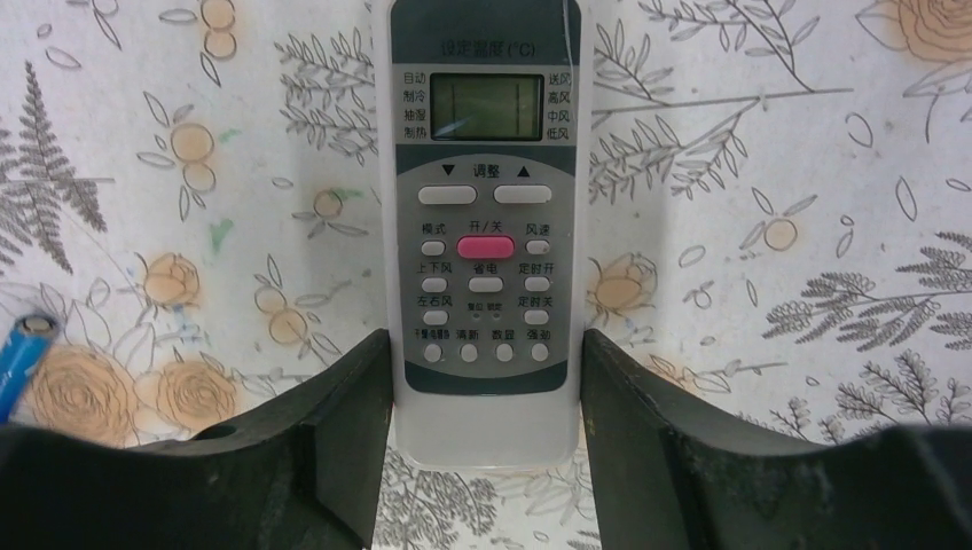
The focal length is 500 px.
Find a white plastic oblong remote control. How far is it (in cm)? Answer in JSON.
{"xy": [484, 68], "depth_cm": 11.7}
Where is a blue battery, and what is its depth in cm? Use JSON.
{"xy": [31, 335], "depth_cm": 15.4}
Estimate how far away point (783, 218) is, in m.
0.14
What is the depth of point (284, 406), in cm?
8.8
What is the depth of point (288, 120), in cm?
14.0
